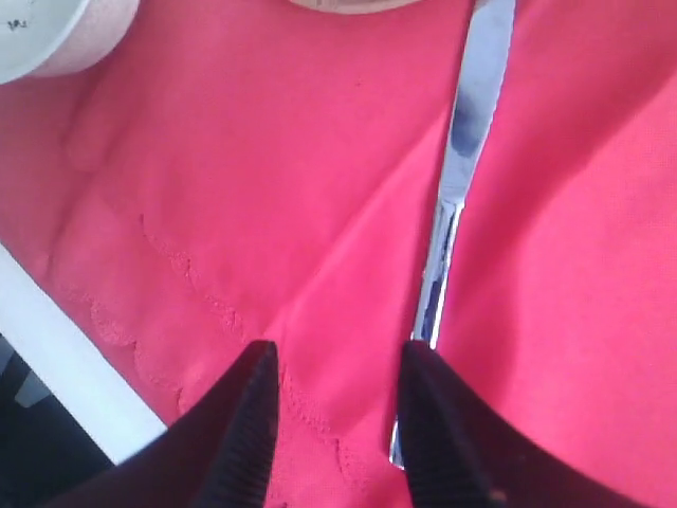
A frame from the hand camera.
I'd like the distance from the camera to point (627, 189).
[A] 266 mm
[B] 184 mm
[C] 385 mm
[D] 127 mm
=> [B]
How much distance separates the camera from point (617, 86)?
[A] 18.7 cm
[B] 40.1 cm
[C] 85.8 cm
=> [A]
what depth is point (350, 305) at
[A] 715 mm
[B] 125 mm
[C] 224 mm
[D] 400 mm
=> [C]
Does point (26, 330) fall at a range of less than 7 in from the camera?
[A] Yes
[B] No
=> [B]
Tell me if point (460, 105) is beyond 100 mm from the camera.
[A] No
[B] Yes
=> [B]
